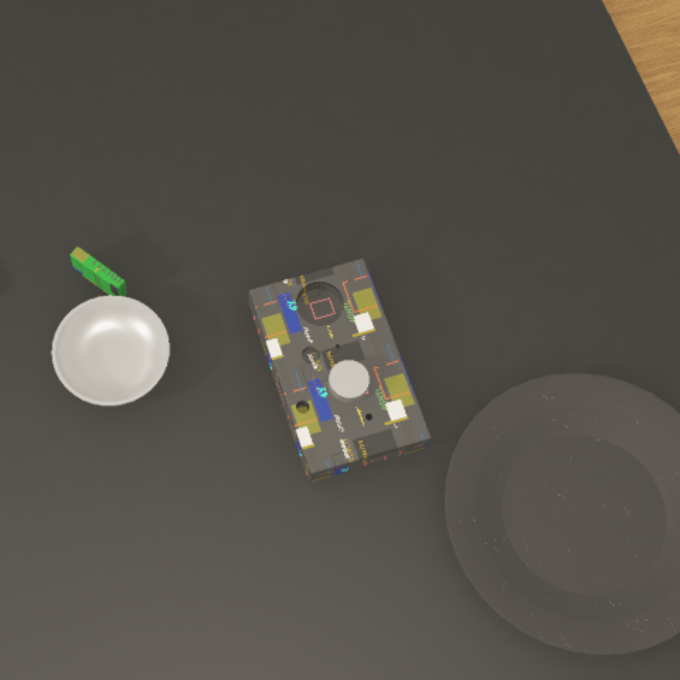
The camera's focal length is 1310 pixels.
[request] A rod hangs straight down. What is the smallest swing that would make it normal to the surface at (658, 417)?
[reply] 20 deg
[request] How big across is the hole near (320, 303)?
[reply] 4 centimetres
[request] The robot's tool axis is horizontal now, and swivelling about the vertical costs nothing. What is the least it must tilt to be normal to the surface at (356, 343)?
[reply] 90 deg
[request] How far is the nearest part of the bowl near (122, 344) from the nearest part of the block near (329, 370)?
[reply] 8 centimetres
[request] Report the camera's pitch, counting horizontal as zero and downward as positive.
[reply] 68 deg
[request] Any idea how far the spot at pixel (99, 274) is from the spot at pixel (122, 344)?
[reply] 7 centimetres
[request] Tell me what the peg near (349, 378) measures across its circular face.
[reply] 3 centimetres
